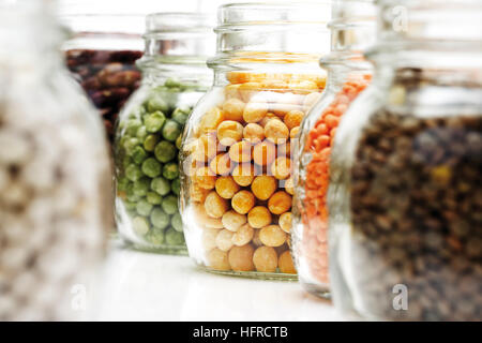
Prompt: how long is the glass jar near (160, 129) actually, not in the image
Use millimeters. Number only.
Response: 90

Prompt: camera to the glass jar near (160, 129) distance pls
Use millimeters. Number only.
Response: 438

